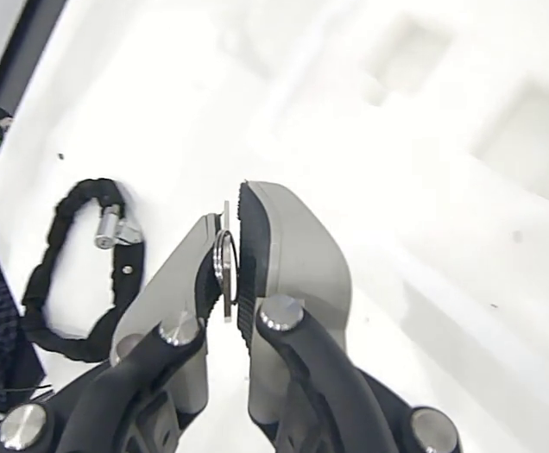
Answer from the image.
Q1. So how far away from us is pixel <489, 398> in this picture, in centimetres? Round it.
A1. 25

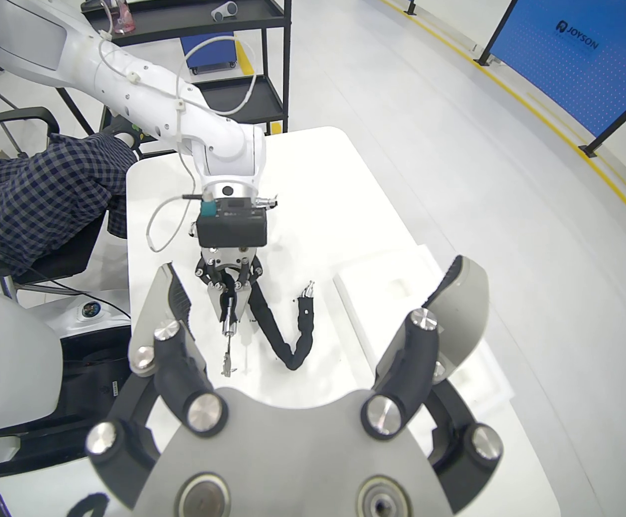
Q2. So how far away from us is pixel <481, 433> in this picture, in centimetres? Round it.
A2. 7

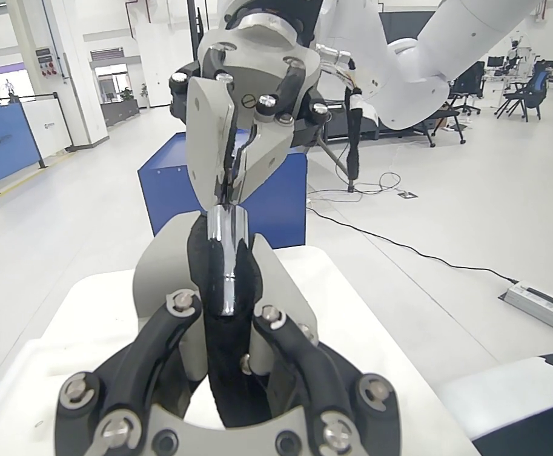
Q3. So how far away from us is pixel <355, 404> in this picture, in centimetres? Round it.
A3. 7

